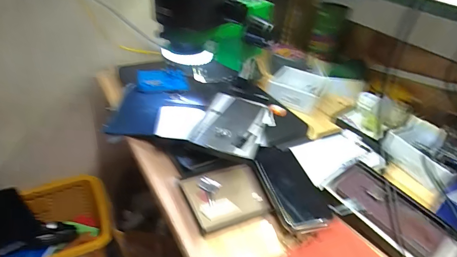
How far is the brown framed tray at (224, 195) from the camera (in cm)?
42.8
